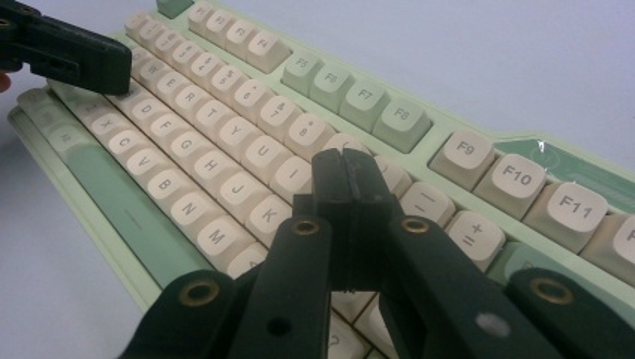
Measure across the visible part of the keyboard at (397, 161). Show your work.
Actual size ≈ 27.1 cm
Endpoints: (29, 149), (626, 170)
Size in pixels = sqrt((626 - 29)^2 + (170 - 149)^2) = 597 px
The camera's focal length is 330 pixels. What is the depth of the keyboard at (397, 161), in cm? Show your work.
Distance = focal length * actual size / size in pixels = 330 * 27.1 / 597 = 15.0 cm
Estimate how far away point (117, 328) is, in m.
0.139
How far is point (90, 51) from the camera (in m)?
0.152
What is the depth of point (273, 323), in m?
0.049
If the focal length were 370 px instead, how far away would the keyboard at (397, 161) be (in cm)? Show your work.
Distance = focal length * actual size / size in pixels = 370 * 27.1 / 597 = 16.8 cm
